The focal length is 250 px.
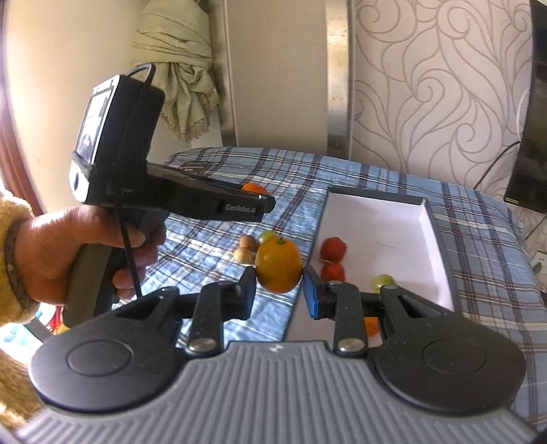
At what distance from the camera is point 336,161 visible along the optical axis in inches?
21.31

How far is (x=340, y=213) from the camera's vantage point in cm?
40.5

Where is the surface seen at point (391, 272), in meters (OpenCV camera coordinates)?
(0.146, 0.080, 0.296)

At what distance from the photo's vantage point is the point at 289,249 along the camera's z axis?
13.3 centimetres

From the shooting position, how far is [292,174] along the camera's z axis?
53.6 cm

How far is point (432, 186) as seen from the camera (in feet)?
1.52

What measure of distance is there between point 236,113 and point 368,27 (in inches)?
17.42

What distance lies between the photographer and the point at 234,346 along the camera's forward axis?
56 mm

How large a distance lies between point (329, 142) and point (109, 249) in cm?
57.7

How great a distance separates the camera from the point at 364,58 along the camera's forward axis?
51.9cm

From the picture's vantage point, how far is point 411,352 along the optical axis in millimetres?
49

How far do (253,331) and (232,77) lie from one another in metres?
0.65

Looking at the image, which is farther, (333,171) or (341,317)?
(333,171)

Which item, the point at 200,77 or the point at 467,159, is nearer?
the point at 467,159

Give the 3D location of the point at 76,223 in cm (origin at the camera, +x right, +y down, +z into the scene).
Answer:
(-12.9, 0.9, 12.5)

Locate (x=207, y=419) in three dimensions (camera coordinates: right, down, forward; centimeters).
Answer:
(-1.3, 3.8, 3.3)

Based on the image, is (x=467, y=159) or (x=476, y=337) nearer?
(x=476, y=337)

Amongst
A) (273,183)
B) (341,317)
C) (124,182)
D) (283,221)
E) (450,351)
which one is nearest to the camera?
(450,351)

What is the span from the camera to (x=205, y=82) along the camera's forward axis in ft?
2.02

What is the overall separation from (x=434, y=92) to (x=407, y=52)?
11.8 cm

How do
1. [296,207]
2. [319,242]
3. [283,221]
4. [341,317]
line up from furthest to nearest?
[296,207] > [283,221] > [319,242] > [341,317]

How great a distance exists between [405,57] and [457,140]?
24.6 cm

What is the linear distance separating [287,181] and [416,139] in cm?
36.6
